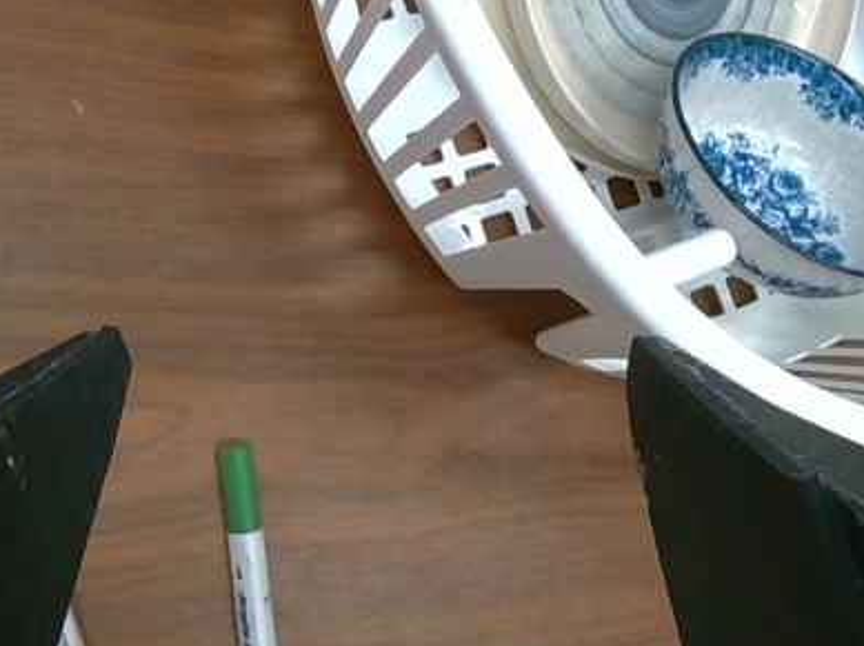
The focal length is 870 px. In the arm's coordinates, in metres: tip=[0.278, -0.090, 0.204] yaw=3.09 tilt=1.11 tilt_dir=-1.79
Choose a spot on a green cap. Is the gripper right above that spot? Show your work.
Green cap: pixel (236, 460)
Where the gripper would land: (228, 391)
Gap right in the picture ≈ 0.003 m
Gap up in the picture ≈ -0.025 m
Picture right, in the arm's axes = (cos(yaw), sin(yaw)) = (cos(3.09), sin(3.09)) = (-0.999, 0.052)
Picture up, in the arm's axes = (-sin(yaw), cos(yaw)) = (-0.052, -0.999)
Move = gap right * picture right + gap up * picture up = 0.003 * (-0.999, 0.052) + (-0.025) * (-0.052, -0.999) = (-0.002, 0.025) m
Goal = tip + move = (0.278, -0.090) + (-0.002, 0.025) = (0.276, -0.065) m
Length of the move = sqrt((-0.002)^2 + 0.025^2) = 0.025 m
Lined up (within 0.02 m)? 0.025 >= 0.02, so no
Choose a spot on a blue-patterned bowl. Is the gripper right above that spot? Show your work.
Blue-patterned bowl: pixel (785, 156)
Where the gripper would land: (228, 391)
Gap right in the picture ≈ 0.226 m
Gap up in the picture ≈ 0.102 m
Picture right, in the arm's axes = (cos(yaw), sin(yaw)) = (cos(3.09), sin(3.09)) = (-0.999, 0.052)
Picture up, in the arm's axes = (-sin(yaw), cos(yaw)) = (-0.052, -0.999)
Move = gap right * picture right + gap up * picture up = 0.226 * (-0.999, 0.052) + 0.102 * (-0.052, -0.999) = (-0.231, -0.090) m
Goal = tip + move = (0.278, -0.090) + (-0.231, -0.090) = (0.047, -0.180) m
Length of the move = sqrt((-0.231)^2 + (-0.090)^2) = 0.248 m
Lined up (within 0.02 m)? 0.248 >= 0.02, so no
